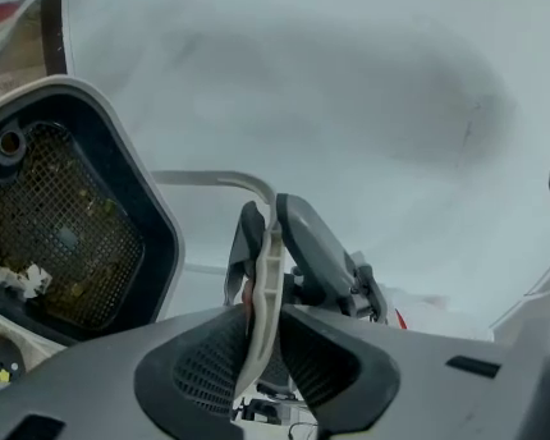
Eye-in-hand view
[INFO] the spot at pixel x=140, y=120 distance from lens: 283 mm
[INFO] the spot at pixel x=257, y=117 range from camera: 286 mm
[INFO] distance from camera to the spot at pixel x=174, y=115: 282 mm
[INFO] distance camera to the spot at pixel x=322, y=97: 264 mm
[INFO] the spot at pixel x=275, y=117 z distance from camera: 285 mm
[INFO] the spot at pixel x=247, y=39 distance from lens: 213 mm
